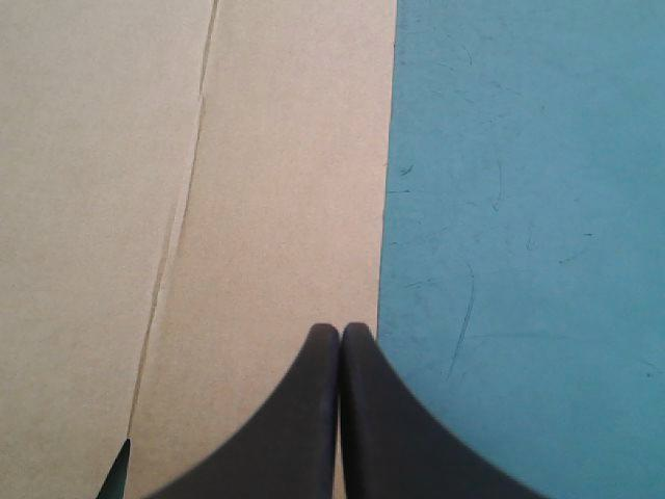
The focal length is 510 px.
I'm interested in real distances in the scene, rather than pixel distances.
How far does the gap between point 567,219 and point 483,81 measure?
0.083 meters

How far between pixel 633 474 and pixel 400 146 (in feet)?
0.562

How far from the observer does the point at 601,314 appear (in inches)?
8.90

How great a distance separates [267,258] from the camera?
23.9cm

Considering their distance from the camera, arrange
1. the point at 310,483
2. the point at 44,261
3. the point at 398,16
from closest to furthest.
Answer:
the point at 310,483, the point at 44,261, the point at 398,16

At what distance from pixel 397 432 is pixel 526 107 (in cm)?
22.6

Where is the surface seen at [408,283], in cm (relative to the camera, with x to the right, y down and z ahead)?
(3.6, 2.6, 23.4)

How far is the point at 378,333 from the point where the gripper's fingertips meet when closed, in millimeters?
107

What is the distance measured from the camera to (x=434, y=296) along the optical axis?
0.232 m

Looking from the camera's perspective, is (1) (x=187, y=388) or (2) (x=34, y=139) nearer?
(1) (x=187, y=388)

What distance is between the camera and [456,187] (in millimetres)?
249

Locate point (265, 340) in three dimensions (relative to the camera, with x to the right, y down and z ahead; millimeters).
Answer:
(-29, 51, 226)

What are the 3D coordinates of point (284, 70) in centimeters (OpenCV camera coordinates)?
(-2.5, -8.2, 27.3)

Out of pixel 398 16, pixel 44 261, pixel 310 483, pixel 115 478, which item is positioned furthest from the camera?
pixel 398 16

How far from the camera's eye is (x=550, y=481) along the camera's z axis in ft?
0.674

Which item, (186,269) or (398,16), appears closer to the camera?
(186,269)

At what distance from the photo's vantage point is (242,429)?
77mm

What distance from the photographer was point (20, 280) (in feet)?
0.788

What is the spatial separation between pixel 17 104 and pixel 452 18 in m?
0.236

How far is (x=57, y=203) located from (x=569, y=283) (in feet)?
0.800

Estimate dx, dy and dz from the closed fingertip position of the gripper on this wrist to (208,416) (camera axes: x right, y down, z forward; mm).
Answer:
(-53, 48, 94)

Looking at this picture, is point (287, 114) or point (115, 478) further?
point (287, 114)

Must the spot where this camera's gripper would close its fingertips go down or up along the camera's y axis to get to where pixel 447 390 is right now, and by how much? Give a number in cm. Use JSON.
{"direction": "down", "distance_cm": 3.8}

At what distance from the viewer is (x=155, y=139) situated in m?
0.262

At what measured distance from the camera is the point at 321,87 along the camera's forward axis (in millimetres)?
269

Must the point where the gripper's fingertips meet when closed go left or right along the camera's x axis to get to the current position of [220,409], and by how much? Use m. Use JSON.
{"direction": "left", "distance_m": 0.048}

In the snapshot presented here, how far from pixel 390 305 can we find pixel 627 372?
0.102 meters
